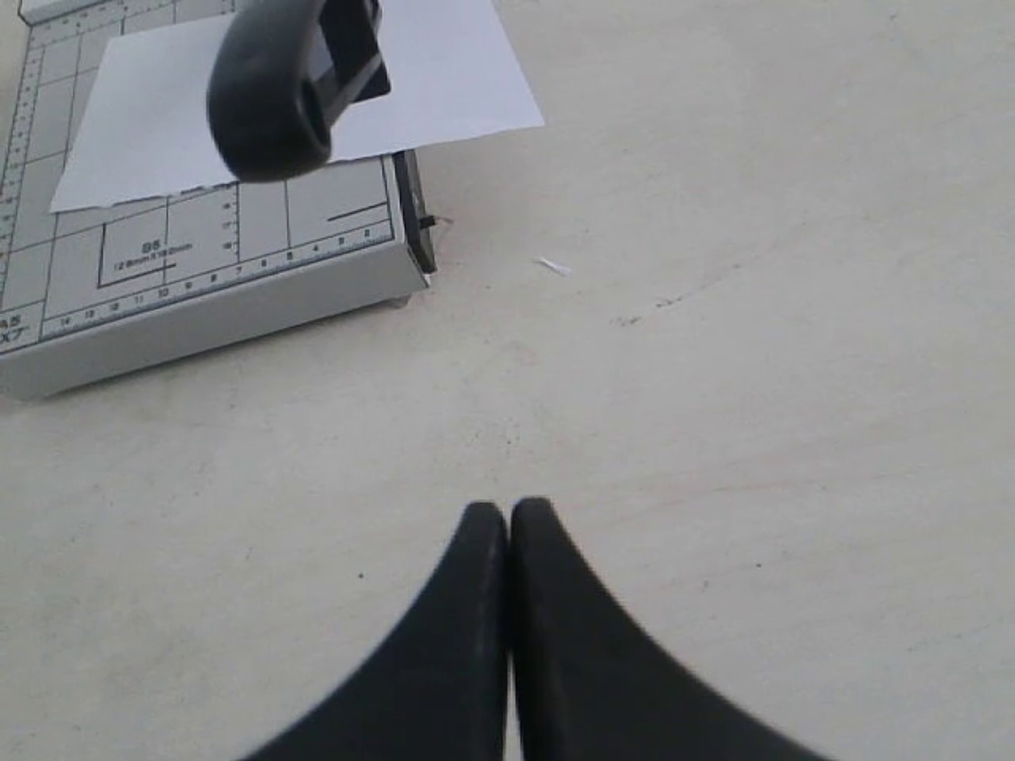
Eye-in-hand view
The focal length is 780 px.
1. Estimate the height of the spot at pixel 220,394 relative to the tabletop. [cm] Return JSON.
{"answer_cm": 0.0}
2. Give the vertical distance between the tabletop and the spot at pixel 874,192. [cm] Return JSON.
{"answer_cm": 0.0}
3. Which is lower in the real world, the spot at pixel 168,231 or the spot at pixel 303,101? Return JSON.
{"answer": "spot at pixel 168,231"}
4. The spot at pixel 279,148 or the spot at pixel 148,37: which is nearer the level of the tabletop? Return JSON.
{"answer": "spot at pixel 148,37"}
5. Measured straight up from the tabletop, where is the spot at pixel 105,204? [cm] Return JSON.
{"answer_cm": 3.8}
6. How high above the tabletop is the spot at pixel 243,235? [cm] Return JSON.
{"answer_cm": 3.8}
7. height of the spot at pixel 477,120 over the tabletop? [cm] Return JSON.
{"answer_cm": 3.5}
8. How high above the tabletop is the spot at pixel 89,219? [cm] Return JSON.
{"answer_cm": 3.8}
